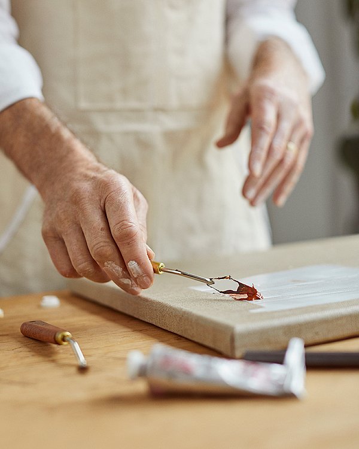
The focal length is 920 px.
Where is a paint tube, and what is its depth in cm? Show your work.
Location: (218, 372)
Endpoints: (127, 367), (304, 376)
Size in pixels = √((304 − 127)² + (376 − 367)²) = 177 px
True size ≈ 11.5 cm
Distance from the camera = focal length × true size ÷ size in pixels = 920 × 11.5 ÷ 177 = 59.8 cm
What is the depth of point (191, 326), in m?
0.724
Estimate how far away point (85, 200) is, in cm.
79.3
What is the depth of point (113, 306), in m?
0.858
